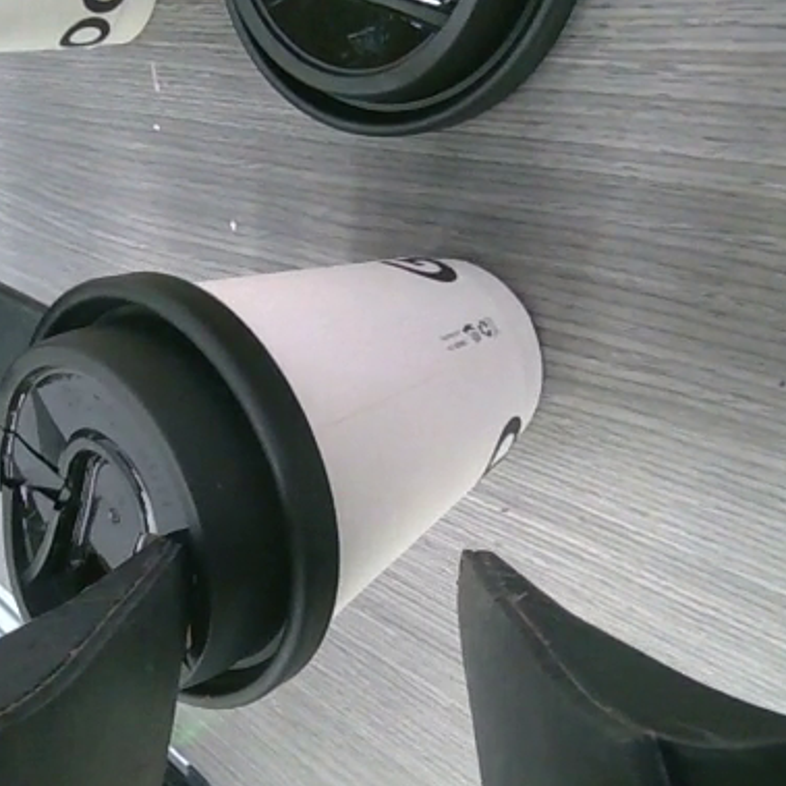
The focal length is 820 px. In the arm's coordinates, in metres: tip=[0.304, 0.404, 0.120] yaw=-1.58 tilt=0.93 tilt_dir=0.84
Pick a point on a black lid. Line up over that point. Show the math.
Black lid: at (378, 54)
Where the gripper would land: (321, 571)
Offset right in the picture ≈ -0.043 m, ignoring height (the point only appears right of the landing spot because of the viewpoint)
Offset up in the picture ≈ 0.098 m
Picture right, in the arm's axes = (cos(yaw), sin(yaw)) = (cos(-1.58), sin(-1.58)) = (-0.009, -1.000)
Picture up, in the arm's axes = (-sin(yaw), cos(yaw)) = (1.000, -0.009)
Move = offset right × picture right + offset up × picture up = -0.043 × (-0.009, -1.000) + 0.098 × (1.000, -0.009) = (0.098, 0.042) m
Goal = tip + move = (0.304, 0.404) + (0.098, 0.042) = (0.402, 0.446) m
Distance to move = √(0.098² + 0.042²) = 0.107 m
Lined up before the move (within 0.02 m)? 0.107 ≥ 0.02, so no
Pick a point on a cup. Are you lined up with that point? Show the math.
Cup: at (289, 422)
Where the gripper would land: (321, 571)
Offset right in the picture ≈ 0.000 m
Offset up in the picture ≈ 0.030 m
Picture right, in the arm's axes = (cos(yaw), sin(yaw)) = (cos(-1.58), sin(-1.58)) = (-0.009, -1.000)
Picture up, in the arm's axes = (-sin(yaw), cos(yaw)) = (1.000, -0.009)
Move = offset right × picture right + offset up × picture up = 0.000 × (-0.009, -1.000) + 0.030 × (1.000, -0.009) = (0.030, 0.000) m
Goal = tip + move = (0.304, 0.404) + (0.030, 0.000) = (0.334, 0.404) m
Distance to move = √(0.030² + 0.000²) = 0.030 m
Lined up (within 0.02 m)? 0.030 ≥ 0.02, so no
